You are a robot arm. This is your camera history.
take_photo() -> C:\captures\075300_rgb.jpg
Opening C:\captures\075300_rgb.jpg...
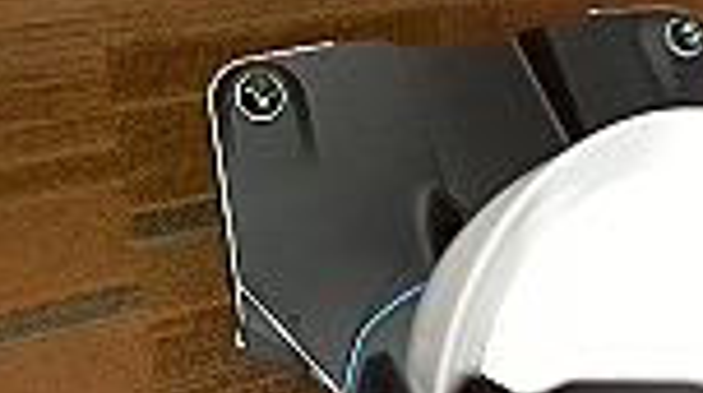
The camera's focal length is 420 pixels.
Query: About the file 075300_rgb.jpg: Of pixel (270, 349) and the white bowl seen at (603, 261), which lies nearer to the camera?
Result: white bowl seen at (603, 261)
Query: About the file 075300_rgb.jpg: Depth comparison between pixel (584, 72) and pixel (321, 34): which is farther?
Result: pixel (321, 34)
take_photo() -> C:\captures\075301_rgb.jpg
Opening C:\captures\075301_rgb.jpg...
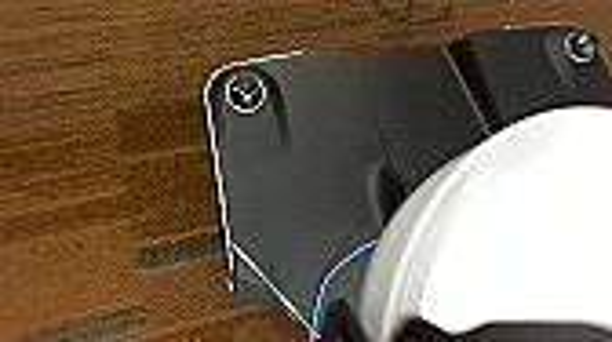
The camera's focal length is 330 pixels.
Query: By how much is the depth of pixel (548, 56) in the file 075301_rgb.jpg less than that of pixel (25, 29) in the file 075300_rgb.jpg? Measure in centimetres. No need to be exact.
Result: 13
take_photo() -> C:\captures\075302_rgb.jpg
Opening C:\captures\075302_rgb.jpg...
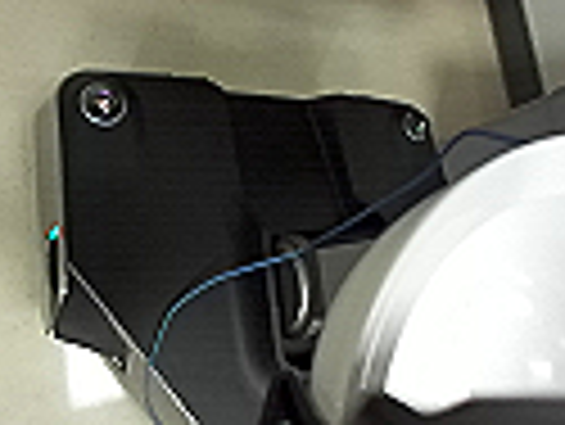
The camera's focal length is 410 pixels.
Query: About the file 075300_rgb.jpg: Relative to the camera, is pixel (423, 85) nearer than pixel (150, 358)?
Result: Yes.
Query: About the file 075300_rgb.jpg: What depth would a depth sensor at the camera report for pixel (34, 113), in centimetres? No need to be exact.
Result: 65
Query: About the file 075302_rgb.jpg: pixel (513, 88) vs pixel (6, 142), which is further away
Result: pixel (513, 88)
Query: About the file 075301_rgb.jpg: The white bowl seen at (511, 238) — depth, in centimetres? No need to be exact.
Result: 14
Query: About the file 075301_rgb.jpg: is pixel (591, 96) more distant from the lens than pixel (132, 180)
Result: No.
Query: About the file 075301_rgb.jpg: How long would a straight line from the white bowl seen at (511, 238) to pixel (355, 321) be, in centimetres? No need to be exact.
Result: 8
